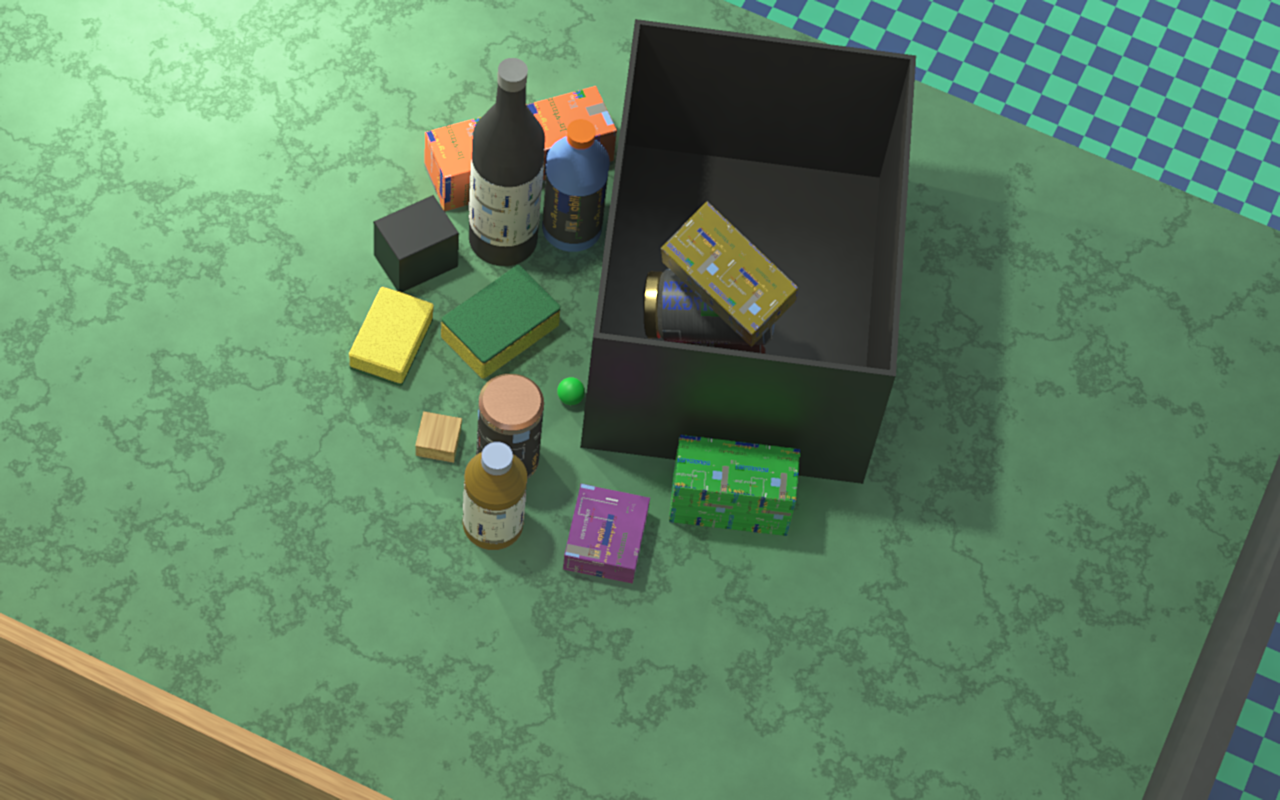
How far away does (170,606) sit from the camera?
2.740 metres

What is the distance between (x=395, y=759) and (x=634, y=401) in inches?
17.05

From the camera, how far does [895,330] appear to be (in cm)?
271.0

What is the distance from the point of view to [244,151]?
3.028m

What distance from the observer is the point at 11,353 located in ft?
9.432

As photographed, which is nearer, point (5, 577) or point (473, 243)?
point (5, 577)

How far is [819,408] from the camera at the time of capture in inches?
108.29

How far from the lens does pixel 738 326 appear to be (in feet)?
9.032

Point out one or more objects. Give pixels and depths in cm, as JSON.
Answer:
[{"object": "bottle", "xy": [506, 173], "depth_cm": 282.7}, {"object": "box", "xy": [734, 485], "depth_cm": 277.1}]

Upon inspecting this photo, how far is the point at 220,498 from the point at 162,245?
1.049ft

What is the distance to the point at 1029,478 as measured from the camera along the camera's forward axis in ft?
9.484

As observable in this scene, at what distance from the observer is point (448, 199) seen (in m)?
2.990

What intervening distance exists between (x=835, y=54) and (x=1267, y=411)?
608 mm

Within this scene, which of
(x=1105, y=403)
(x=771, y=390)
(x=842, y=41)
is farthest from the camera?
(x=842, y=41)

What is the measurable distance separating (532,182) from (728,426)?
1.086ft

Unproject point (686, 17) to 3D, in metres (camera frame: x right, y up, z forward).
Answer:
(0.054, 0.444, 3.171)

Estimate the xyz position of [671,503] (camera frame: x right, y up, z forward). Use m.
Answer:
(0.032, -0.107, 2.813)

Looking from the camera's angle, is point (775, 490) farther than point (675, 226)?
No
